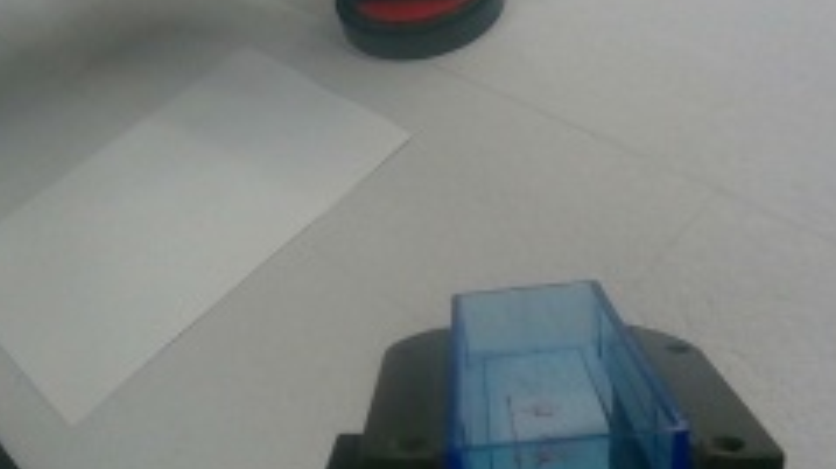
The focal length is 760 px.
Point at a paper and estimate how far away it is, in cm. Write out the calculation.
Pixel: (141, 236)
Edge pixels: (4, 348), (313, 85)
Span in the image = √((313 - 4)² + (348 - 85)²) = 406 px
True span ≈ 14.6 cm
Distance = focal length · true span / span in the image = 760 · 14.6 / 406 = 27.3 cm
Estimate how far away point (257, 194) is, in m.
0.27
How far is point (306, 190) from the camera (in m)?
0.27
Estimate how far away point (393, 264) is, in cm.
24.0
